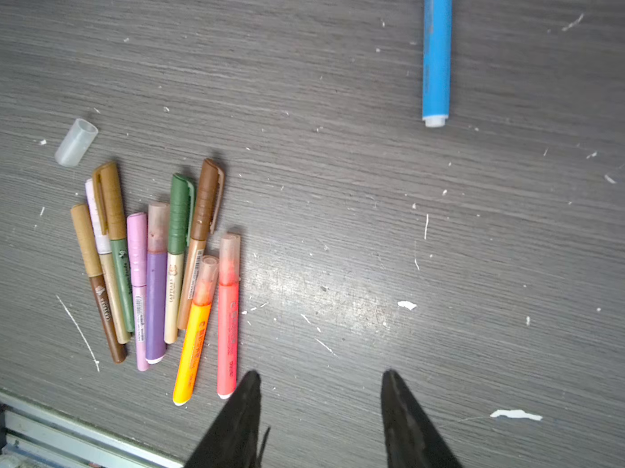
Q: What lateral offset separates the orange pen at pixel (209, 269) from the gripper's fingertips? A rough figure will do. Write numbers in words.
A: four inches to the left
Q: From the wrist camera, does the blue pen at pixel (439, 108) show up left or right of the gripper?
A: right
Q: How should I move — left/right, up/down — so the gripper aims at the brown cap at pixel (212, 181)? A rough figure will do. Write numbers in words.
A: three inches to the left; zero inches up
